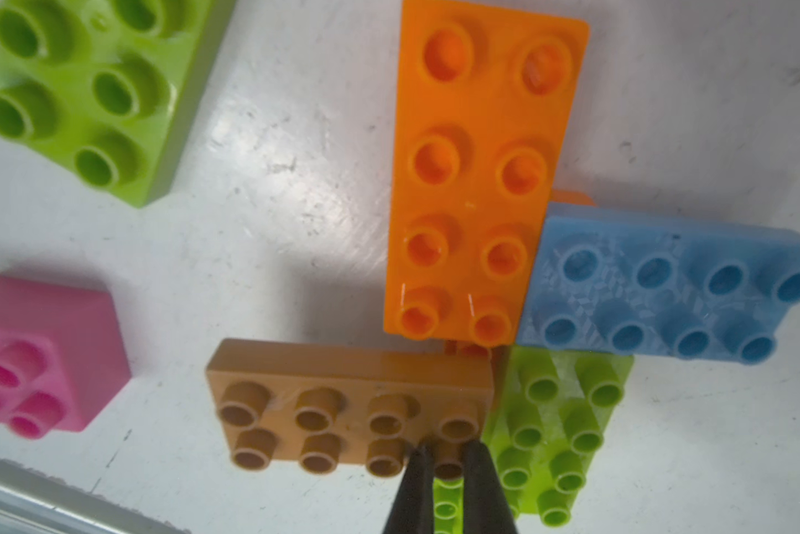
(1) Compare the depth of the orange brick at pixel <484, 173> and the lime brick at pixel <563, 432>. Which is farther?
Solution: the lime brick
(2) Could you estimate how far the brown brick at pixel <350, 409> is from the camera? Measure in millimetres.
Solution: about 91 mm
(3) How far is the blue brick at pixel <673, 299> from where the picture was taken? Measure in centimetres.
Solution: about 9 cm
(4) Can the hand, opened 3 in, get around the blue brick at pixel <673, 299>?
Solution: yep
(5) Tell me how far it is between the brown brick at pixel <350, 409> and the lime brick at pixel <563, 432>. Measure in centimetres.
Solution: about 6 cm
